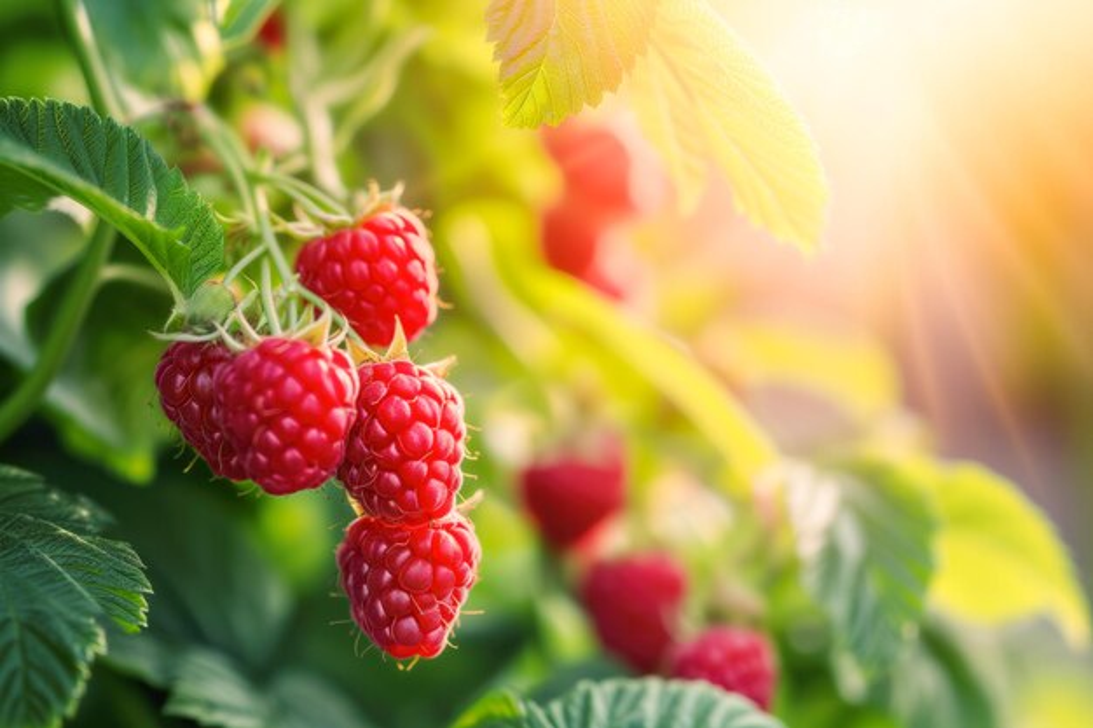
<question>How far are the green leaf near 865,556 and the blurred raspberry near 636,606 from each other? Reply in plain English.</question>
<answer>The distance from the green leaf near 865,556 to the blurred raspberry near 636,606 is 0.05m.</answer>
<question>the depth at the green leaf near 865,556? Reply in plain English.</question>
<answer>Along the camera's viewing axis, the green leaf near 865,556 is 0.37m out.</answer>
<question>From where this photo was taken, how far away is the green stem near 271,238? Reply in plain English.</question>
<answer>From the viewpoint of this photo, the green stem near 271,238 is 0.26m away.</answer>
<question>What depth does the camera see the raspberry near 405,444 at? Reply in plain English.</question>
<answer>Measured from the camera, the raspberry near 405,444 is 0.25m away.</answer>
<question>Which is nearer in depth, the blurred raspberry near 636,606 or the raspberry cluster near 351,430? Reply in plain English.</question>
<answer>Measured from the camera, the closer of the blurred raspberry near 636,606 and the raspberry cluster near 351,430 is the raspberry cluster.</answer>
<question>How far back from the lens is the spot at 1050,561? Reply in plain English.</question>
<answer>In this image, the depth of the spot at 1050,561 is roughly 0.41m.</answer>
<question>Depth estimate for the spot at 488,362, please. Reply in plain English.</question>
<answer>In camera coordinates, the spot at 488,362 has a depth of 0.44m.</answer>
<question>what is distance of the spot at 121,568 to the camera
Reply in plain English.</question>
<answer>The distance from the camera to the spot at 121,568 is 0.25m.</answer>
